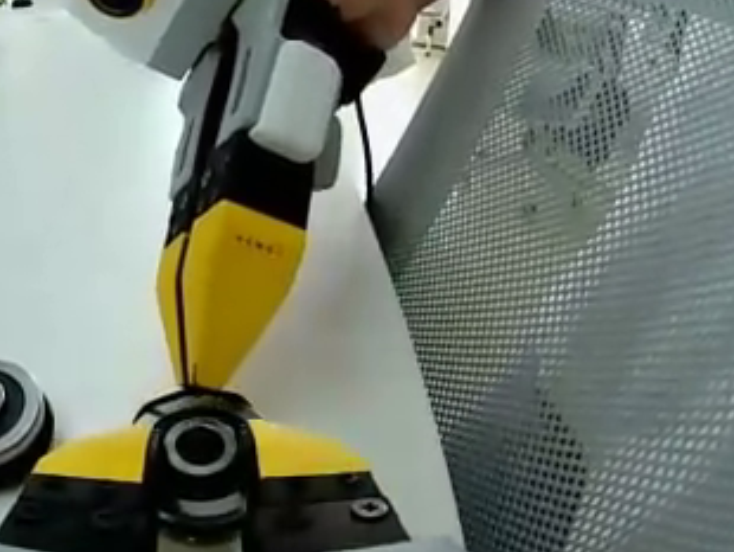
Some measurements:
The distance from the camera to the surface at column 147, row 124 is 0.358 meters.
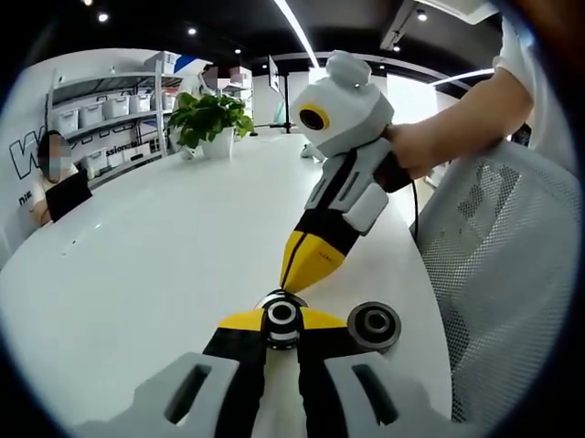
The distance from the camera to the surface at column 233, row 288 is 0.166 meters.
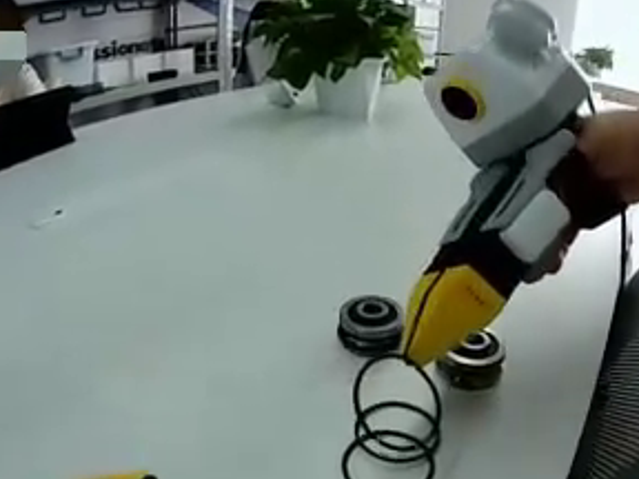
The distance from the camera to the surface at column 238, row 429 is 0.232 meters.
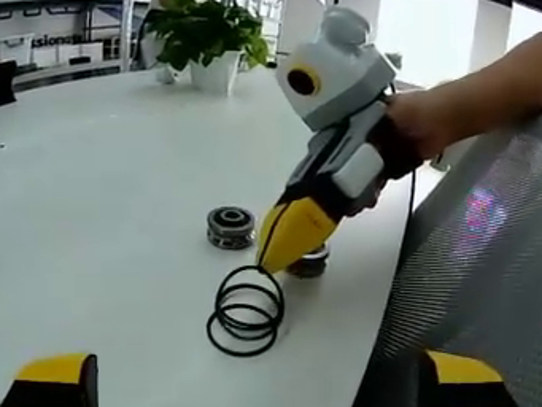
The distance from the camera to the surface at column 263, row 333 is 0.203 meters.
